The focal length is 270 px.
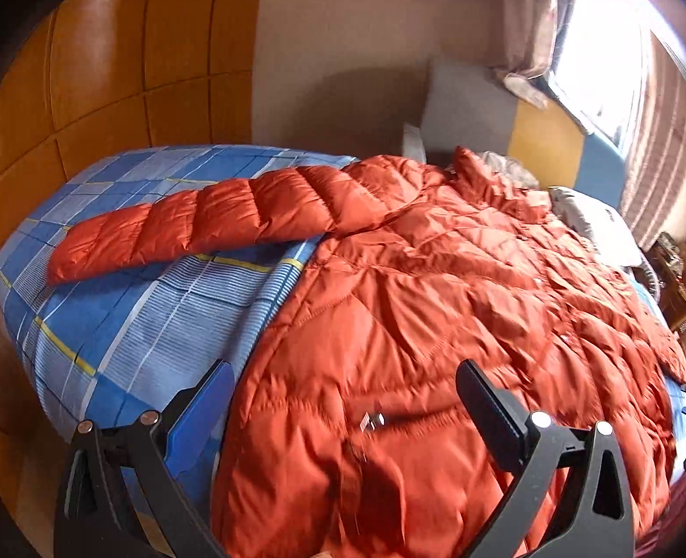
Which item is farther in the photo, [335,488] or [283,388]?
[283,388]

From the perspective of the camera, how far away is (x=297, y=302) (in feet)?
0.629

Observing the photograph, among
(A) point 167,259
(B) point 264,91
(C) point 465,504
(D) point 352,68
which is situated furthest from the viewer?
(B) point 264,91

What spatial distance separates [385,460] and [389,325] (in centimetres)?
9.6

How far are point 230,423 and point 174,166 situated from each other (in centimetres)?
48.3

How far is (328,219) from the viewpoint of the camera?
25.8 centimetres

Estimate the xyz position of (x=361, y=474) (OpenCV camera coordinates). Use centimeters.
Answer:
(0.9, 9.4, 10.5)

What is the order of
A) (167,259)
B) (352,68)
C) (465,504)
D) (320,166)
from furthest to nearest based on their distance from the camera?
(352,68) → (320,166) → (167,259) → (465,504)

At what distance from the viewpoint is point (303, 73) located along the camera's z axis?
3.620 ft

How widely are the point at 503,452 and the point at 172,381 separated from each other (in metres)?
0.194

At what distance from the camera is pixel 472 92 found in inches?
30.11

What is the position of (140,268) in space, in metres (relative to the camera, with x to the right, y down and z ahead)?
(-0.209, -0.013, 0.221)

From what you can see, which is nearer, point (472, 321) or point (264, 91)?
point (472, 321)

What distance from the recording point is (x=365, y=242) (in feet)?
0.847

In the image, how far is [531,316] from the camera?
0.657ft

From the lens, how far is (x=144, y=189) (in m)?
0.343

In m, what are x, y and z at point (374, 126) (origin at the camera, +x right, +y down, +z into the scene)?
(0.160, -0.780, 1.207)

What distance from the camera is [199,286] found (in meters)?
0.217

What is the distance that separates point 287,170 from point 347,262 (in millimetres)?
179

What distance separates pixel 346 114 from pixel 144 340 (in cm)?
138.7

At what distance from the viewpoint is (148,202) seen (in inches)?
12.34

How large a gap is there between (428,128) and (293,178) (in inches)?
32.59

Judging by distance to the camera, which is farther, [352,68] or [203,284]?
[352,68]
